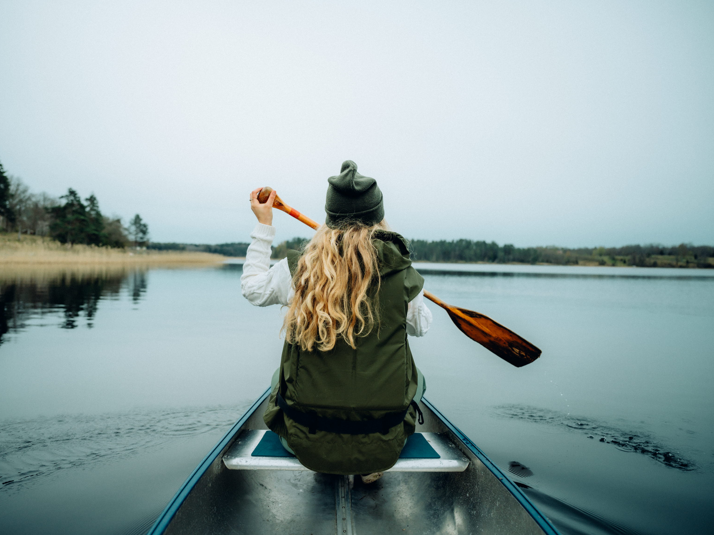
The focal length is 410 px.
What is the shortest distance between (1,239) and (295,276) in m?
46.0

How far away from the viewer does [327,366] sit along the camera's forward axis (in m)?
1.59

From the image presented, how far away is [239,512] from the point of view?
213cm

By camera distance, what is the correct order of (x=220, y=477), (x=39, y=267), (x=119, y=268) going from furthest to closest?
1. (x=119, y=268)
2. (x=39, y=267)
3. (x=220, y=477)

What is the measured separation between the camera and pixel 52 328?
8471 mm

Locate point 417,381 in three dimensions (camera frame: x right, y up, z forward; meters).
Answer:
(0.32, -0.60, 2.16)

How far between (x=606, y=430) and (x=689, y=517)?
1.71 meters

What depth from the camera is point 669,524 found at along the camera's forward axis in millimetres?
3063

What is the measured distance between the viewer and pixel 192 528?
175 centimetres

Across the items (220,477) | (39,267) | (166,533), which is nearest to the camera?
(166,533)

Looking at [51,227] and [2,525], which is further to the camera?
[51,227]

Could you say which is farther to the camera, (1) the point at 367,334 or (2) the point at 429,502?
(2) the point at 429,502

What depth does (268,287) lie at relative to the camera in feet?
5.76

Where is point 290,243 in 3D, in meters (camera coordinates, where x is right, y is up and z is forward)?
(-7.35, 2.64, 44.44)

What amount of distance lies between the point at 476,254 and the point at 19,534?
2600 inches

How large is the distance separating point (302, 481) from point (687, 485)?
3.47m

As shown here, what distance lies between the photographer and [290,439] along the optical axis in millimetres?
1690

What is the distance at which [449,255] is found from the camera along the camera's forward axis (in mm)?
65329

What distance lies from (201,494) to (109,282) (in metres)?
21.1

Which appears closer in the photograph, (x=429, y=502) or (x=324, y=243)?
(x=324, y=243)

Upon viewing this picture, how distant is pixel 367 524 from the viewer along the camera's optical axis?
2175mm

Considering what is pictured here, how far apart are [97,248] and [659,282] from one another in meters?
45.3

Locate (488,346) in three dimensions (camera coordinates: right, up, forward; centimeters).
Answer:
(115, -69, 361)
